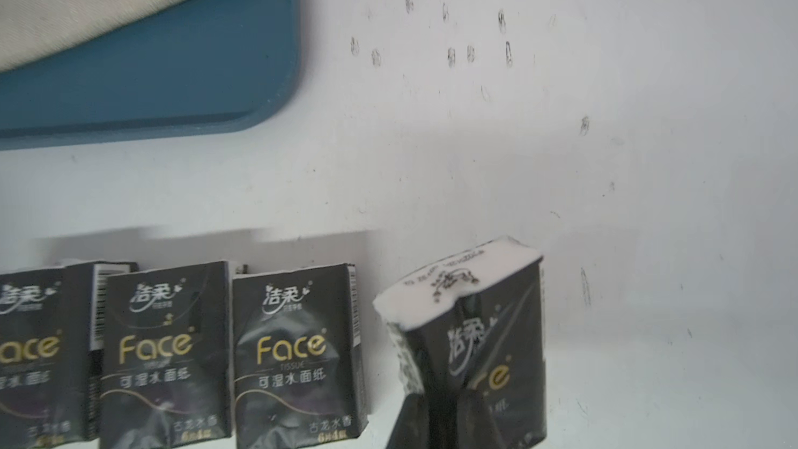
The answer for where the small black tissue packet at column 300, row 390 is vertically in the image relative to the blue tray at column 197, row 70 is down.
the way the blue tray at column 197, row 70 has to move sideways to be horizontally centred in the shot: right.
